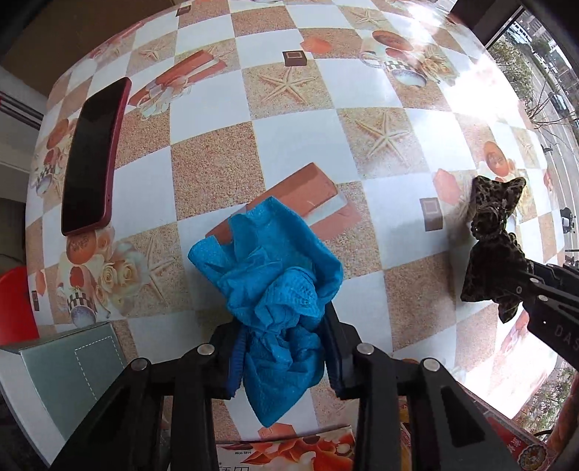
### Find the depth of the spot at (392, 104). Round it. Use a full sentence.
The depth at the spot at (392, 104) is 20 centimetres.

### Where along the depth axis is the spot at (199, 92), counting from the camera? Round it. Use a full sentence.
From the viewpoint of this photo, the spot at (199, 92) is 20 centimetres away.

### Please give distance of the spot at (450, 231) from the spot at (241, 287). Round it. Use a full sentence.
The real-world distance between the spot at (450, 231) and the spot at (241, 287) is approximately 21 centimetres.

### How far do you reckon the spot at (142, 263) is from the spot at (199, 92)? Round it. Use a full sentence.
The distance from the spot at (142, 263) to the spot at (199, 92) is 19 centimetres.

### Depth estimate for the spot at (431, 241), please. Round it. Use a full sentence.
The depth of the spot at (431, 241) is 19 centimetres.

